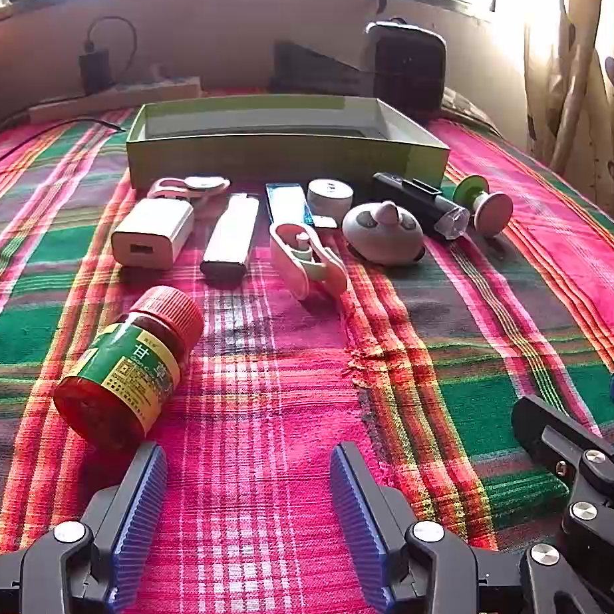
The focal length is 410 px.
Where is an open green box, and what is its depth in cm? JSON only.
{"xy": [285, 151], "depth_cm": 25.8}
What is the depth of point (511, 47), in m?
0.507
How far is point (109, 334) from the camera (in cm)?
12.5
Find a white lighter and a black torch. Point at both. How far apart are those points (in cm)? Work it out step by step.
White lighter: at (228, 235), depth ≈ 20.8 cm
Black torch: at (421, 205), depth ≈ 22.7 cm
Gap in the image plane ≈ 12.1 cm
Depth gap = 22.7 - 20.8 = 1.9 cm
Total distance = sqrt(gap in the image plane^2 + depth gap^2) = sqrt(12.1^2 + 1.9^2) = 12.2 cm
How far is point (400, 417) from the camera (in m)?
0.139
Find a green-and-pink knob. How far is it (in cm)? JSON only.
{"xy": [487, 202], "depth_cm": 21.6}
